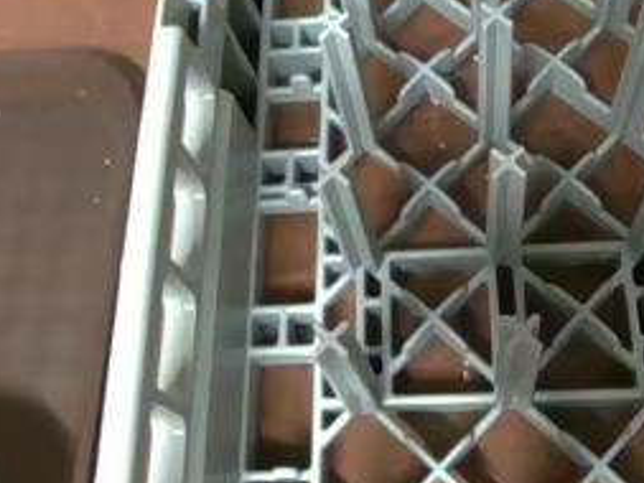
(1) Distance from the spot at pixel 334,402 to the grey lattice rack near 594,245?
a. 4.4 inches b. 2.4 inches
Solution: a
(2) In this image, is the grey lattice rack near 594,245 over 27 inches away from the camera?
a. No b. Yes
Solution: a
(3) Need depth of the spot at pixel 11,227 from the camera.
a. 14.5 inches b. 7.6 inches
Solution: a
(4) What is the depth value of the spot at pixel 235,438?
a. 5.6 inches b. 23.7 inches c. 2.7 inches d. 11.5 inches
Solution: d
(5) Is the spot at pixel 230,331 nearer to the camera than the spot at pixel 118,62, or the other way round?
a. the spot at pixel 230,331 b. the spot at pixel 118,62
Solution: a
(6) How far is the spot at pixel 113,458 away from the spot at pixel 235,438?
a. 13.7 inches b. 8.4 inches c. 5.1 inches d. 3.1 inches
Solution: d
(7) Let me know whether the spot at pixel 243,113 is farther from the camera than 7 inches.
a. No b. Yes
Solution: b
